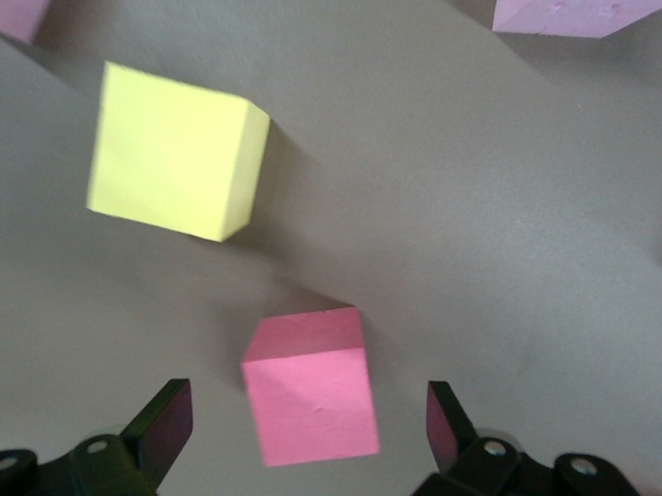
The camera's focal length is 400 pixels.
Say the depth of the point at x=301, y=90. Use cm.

approx. 22.0 cm

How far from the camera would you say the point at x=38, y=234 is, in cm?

approx. 23.9 cm

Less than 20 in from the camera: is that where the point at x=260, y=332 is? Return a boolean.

true

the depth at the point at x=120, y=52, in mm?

approx. 217 mm

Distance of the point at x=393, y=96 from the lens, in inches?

approx. 8.7 in

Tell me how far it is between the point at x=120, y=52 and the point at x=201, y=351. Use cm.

approx. 18.0 cm

